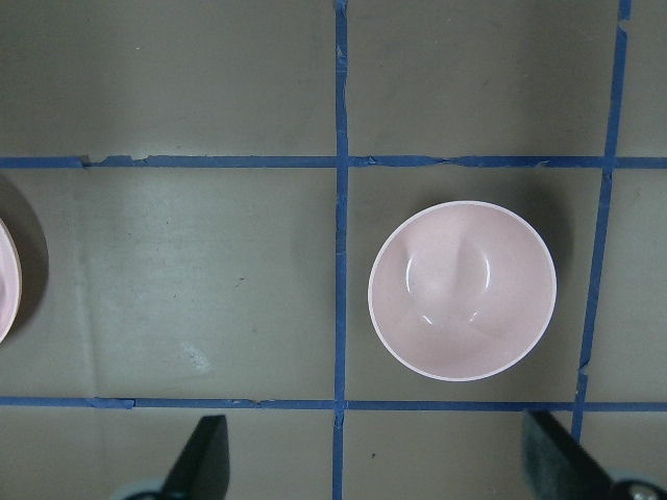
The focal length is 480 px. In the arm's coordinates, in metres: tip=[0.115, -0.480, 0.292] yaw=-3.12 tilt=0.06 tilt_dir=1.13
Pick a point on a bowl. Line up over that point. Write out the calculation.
Bowl: pixel (462, 283)
Where the gripper would land: (357, 266)
Gap right in the image: about 0.097 m
Gap up in the image: about -0.018 m
Image right, in the arm's axes = (cos(yaw), sin(yaw)) = (cos(-3.12), sin(-3.12)) = (-1.000, -0.022)
Image up, in the arm's axes = (-sin(yaw), cos(yaw)) = (0.022, -1.000)
Move = gap right * image right + gap up * image up = 0.097 * (-1.000, -0.022) + (-0.018) * (0.022, -1.000) = (-0.097, 0.016) m
Target = tip + move = (0.115, -0.480) + (-0.097, 0.016) = (0.018, -0.464) m
Distance to move = sqrt((-0.097)^2 + 0.016^2) = 0.098 m
Lined up before moving (within 0.02 m)? 0.098 >= 0.02, so no
